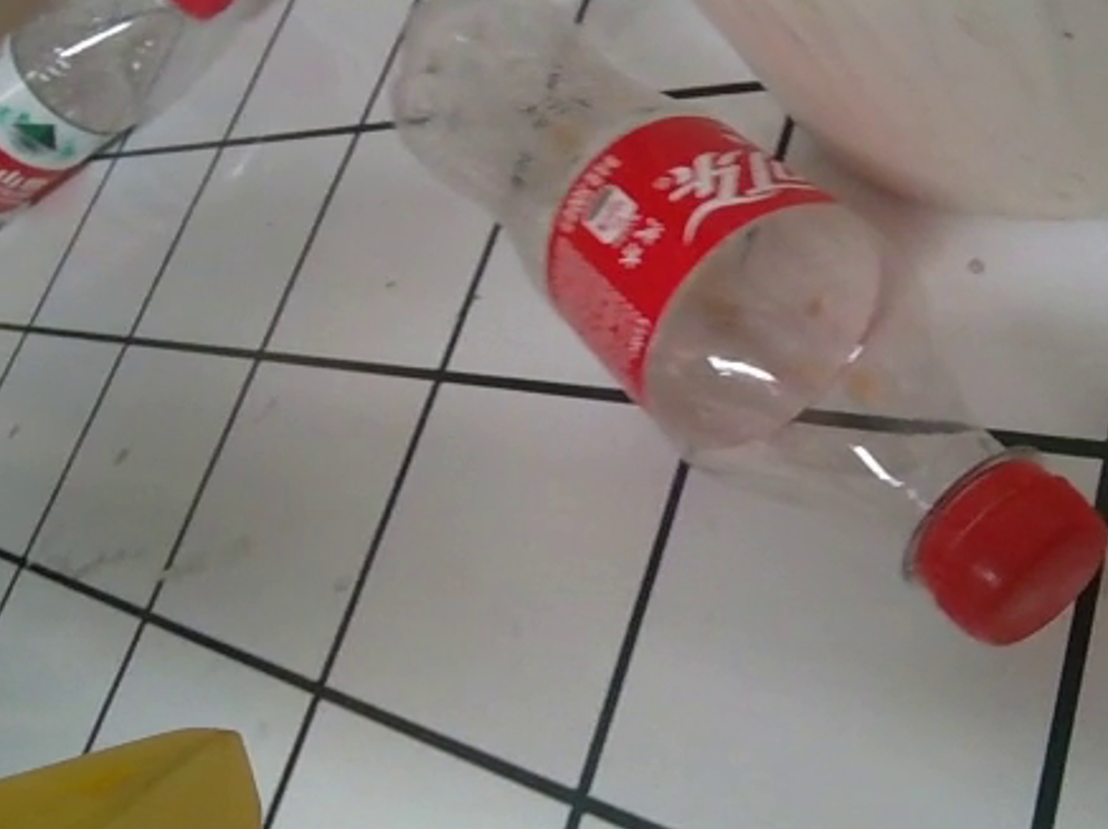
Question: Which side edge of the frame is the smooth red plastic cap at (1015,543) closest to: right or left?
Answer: right

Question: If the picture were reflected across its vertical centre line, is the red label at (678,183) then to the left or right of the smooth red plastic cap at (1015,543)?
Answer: right

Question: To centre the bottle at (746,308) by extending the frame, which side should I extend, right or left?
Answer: right

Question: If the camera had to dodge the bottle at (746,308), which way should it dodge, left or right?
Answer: left

